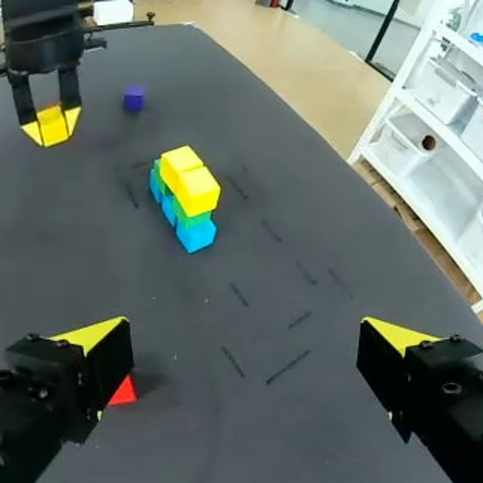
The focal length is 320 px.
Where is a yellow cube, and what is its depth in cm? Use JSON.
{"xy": [198, 193], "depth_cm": 27.5}
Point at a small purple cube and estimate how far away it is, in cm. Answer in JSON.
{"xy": [135, 91], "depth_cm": 44.2}
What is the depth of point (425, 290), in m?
0.39
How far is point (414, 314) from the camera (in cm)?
36.2
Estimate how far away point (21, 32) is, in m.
0.17
